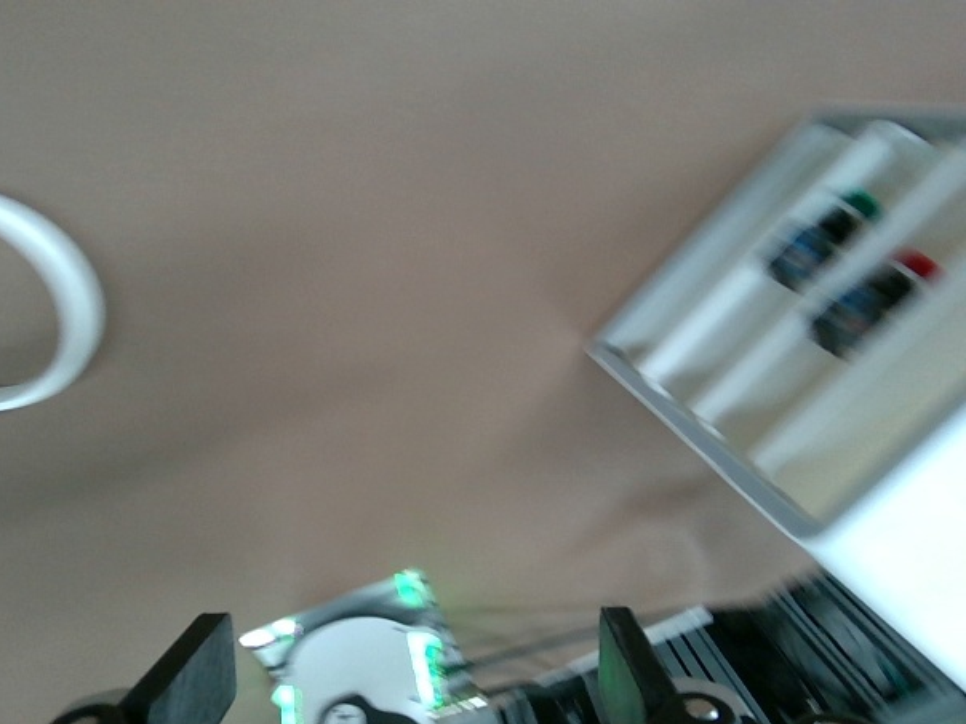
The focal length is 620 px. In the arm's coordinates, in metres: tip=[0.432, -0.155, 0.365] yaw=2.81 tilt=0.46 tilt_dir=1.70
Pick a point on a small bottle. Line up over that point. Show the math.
Small bottle: pixel (878, 294)
Where the gripper would land: (340, 248)
Gap right in the picture ≈ 0.343 m
Gap up in the picture ≈ -0.011 m
Picture right, in the arm's axes = (cos(yaw), sin(yaw)) = (cos(2.81), sin(2.81)) = (-0.946, 0.326)
Picture up, in the arm's axes = (-sin(yaw), cos(yaw)) = (-0.326, -0.946)
Move = gap right × picture right + gap up × picture up = 0.343 × (-0.946, 0.326) + (-0.011) × (-0.326, -0.946) = (-0.321, 0.122) m
Target = tip + move = (0.432, -0.155) + (-0.321, 0.122) = (0.111, -0.033) m
Length of the move = √((-0.321)² + 0.122²) = 0.343 m
Lined up before the move (within 0.02 m)? 0.343 ≥ 0.02, so no
